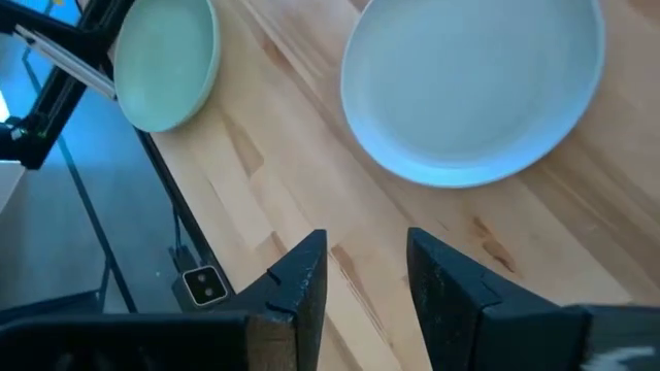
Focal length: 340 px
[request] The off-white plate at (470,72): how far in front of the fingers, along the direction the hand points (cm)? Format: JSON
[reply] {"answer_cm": 20.3}
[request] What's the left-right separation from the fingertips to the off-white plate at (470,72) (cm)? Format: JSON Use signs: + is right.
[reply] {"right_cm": 10.3}
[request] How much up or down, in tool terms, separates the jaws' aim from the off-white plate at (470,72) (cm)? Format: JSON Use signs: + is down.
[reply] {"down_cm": -4.7}
